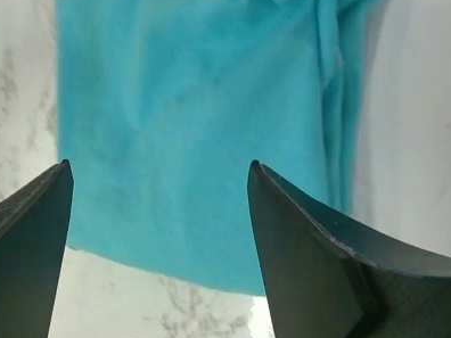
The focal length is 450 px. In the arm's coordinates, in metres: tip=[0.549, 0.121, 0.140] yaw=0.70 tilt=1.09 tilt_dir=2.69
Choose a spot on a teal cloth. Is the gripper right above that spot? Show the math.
Teal cloth: at (210, 60)
Spot straight below the gripper: (299, 163)
Gap right in the picture ≈ -0.038 m
Gap up in the picture ≈ 0.058 m
Picture right, in the arm's axes = (cos(yaw), sin(yaw)) = (cos(0.70), sin(0.70)) = (0.765, 0.644)
Picture up, in the arm's axes = (-sin(yaw), cos(yaw)) = (-0.644, 0.765)
Move = gap right × picture right + gap up × picture up = -0.038 × (0.765, 0.644) + 0.058 × (-0.644, 0.765) = (-0.066, 0.020) m
Goal = tip + move = (0.549, 0.121) + (-0.066, 0.020) = (0.483, 0.141) m
Distance to move = √((-0.066)² + 0.020²) = 0.069 m
Lined up (within 0.02 m)? 0.069 ≥ 0.02, so no
